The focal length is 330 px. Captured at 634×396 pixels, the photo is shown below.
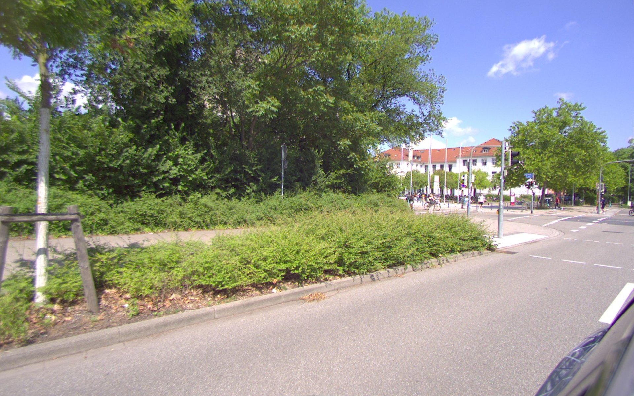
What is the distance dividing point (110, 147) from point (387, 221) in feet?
26.6

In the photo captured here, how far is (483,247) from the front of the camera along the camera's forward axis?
364 inches

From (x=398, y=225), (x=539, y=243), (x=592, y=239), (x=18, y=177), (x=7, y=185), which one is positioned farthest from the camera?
(x=592, y=239)

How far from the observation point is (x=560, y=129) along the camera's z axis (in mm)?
36351

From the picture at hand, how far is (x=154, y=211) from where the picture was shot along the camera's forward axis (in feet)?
31.3

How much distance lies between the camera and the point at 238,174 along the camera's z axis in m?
13.1

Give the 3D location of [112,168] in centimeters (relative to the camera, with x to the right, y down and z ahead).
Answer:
(-598, -74, 978)

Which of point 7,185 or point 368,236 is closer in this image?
point 368,236

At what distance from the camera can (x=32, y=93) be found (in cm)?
859

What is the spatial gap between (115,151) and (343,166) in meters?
10.2

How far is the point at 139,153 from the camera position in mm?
10691

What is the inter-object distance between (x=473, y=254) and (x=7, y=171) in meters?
11.8

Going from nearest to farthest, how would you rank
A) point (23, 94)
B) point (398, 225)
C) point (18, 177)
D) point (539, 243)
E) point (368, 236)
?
1. point (368, 236)
2. point (398, 225)
3. point (18, 177)
4. point (23, 94)
5. point (539, 243)

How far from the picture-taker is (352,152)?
15956 mm

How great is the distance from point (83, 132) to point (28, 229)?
2.91m

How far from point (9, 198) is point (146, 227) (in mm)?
3034

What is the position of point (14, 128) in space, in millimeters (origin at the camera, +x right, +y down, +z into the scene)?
(-7553, -1589, 8291)

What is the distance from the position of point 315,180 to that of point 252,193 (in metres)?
3.20

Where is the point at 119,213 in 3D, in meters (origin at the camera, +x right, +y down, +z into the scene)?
(-5.46, 0.51, 9.26)

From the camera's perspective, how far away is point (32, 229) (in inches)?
309

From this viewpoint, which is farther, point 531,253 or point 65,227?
point 531,253

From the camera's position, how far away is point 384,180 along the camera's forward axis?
64.1 feet

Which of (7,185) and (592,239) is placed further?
(592,239)
